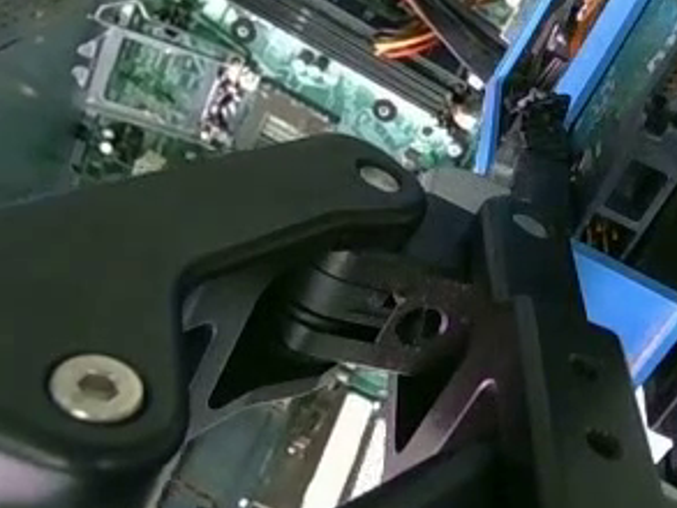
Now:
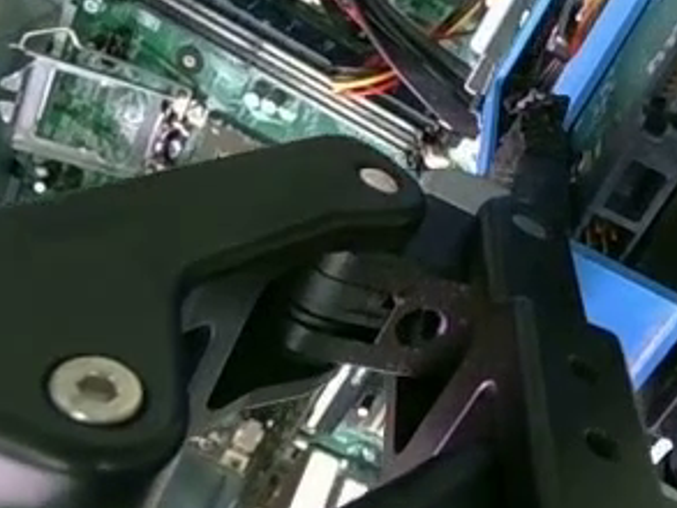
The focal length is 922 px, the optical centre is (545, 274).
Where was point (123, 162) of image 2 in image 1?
[182, 124]
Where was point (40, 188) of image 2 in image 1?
[106, 148]
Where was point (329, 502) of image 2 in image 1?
[364, 438]
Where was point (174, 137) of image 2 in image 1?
[228, 100]
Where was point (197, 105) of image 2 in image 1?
[249, 71]
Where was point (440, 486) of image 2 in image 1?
on the gripper
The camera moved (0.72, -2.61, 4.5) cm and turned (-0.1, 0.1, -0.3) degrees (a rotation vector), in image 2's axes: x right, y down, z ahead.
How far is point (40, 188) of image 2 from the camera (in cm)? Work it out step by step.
Same point in image 1: (106, 148)
Lens distortion: small
With the camera's turn undone = (106, 148) rotated by (0.1, -0.1, 0.3) degrees = (105, 144)
Shift in x = 105 − 40 = 65 px
Pixels from centre = 105 − 545 = -440 px
Depth = (focal length × move right − pixels from centre × move ahead) / shift = (922 × 0.72 − (-440) × 4.5) / 65 = (663.84 − (-1980)) / 65 = 2643.84 / 65 = 40.7 cm
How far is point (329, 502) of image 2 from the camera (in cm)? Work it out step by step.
Same point in image 1: (364, 438)
Lens distortion: small
With the camera's turn undone = (364, 438) rotated by (0.1, -0.1, 0.3) degrees = (362, 435)
Shift in y = 435 − 502 = -67 px
Pixels from centre = 435 − 274 = 161 px
Depth = (focal length × move down − pixels from centre × move ahead) / shift = (922 × (-2.61) − 161 × 4.5) / (-67) = (-2406.42 − 724.5) / (-67) = -3130.92 / (-67) = 46.7 cm
